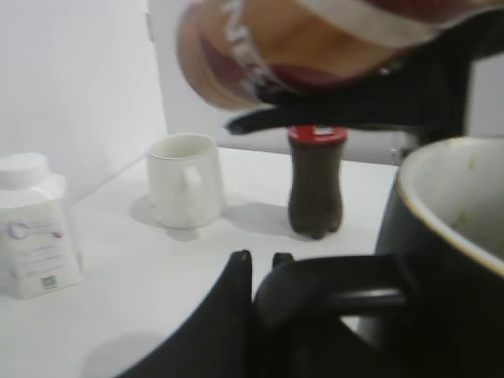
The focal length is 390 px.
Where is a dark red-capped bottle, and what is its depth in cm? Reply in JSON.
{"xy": [316, 185], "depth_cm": 40.7}
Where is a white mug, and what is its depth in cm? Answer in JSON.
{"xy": [184, 182], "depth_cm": 42.8}
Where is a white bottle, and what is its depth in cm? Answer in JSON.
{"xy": [31, 229], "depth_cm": 33.6}
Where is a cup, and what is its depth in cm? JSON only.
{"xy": [448, 253], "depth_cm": 6.5}
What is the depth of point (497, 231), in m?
0.118
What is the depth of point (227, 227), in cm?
45.5
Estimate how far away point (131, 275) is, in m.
0.384
